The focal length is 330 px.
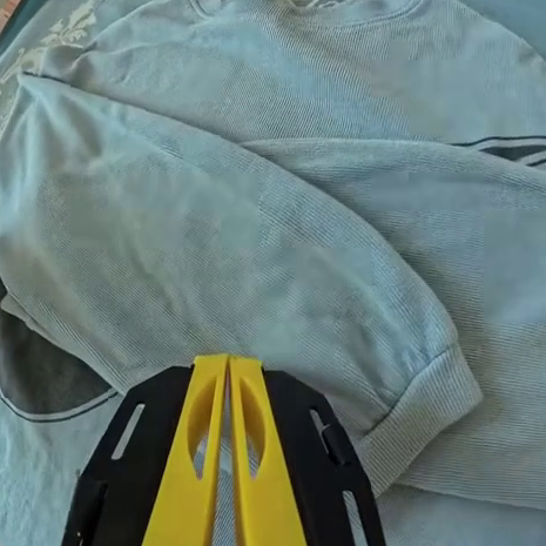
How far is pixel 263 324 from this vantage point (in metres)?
0.20

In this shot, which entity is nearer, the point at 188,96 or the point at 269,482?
the point at 269,482

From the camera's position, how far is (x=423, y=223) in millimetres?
190

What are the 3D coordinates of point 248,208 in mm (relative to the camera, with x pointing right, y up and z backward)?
(-15, 42, -215)

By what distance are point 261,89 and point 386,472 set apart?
0.27 m

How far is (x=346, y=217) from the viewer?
0.657ft

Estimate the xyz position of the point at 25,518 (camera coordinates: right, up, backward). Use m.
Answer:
(-0.248, -0.230, -0.199)

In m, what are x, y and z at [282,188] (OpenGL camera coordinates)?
(0.007, 0.054, -0.211)

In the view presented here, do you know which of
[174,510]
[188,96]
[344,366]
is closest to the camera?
[174,510]

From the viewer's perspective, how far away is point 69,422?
0.708 feet

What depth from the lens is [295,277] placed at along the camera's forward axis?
0.20m

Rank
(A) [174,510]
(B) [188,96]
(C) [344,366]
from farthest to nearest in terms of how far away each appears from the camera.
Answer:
1. (B) [188,96]
2. (C) [344,366]
3. (A) [174,510]

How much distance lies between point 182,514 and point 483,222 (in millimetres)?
212

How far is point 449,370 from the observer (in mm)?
159

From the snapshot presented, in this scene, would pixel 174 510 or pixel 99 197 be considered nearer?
pixel 174 510

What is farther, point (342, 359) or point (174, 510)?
point (342, 359)

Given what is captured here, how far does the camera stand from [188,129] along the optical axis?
24.3 centimetres

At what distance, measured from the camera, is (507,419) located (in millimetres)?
154

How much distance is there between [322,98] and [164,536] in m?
0.26

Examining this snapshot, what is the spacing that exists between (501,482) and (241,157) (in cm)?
26.1

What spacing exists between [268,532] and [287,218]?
0.18m

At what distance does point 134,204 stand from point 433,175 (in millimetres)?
205

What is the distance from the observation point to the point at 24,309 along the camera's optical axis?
228mm
